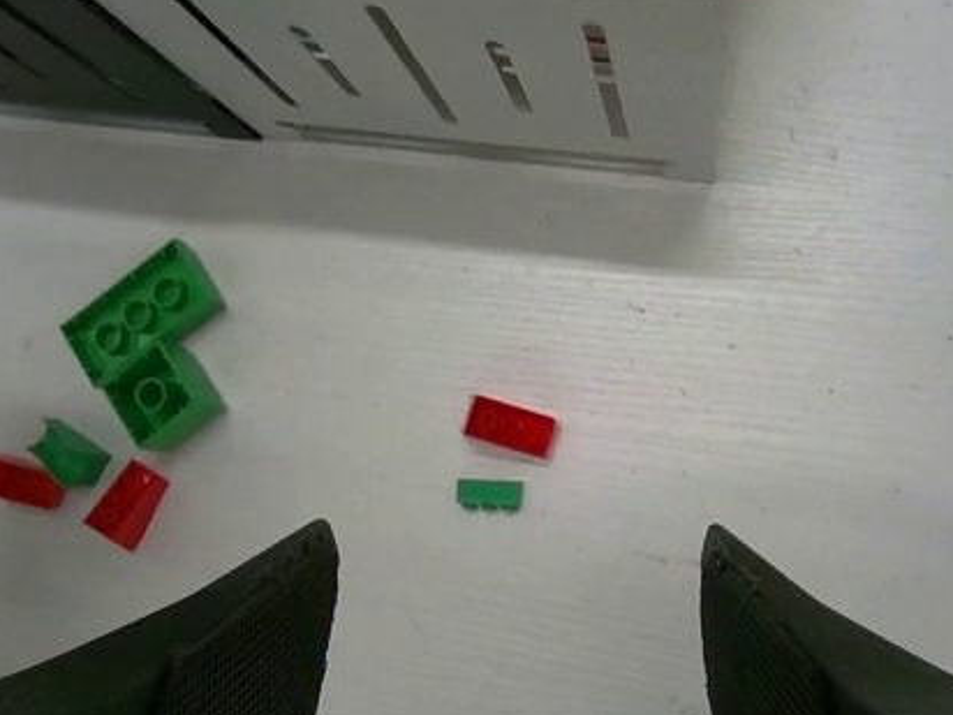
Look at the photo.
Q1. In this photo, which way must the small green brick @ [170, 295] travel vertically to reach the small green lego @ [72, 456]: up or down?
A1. down

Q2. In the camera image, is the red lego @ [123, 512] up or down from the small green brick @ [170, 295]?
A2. down

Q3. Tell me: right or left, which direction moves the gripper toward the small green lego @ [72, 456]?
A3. left

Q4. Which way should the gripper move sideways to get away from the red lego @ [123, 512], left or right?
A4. right

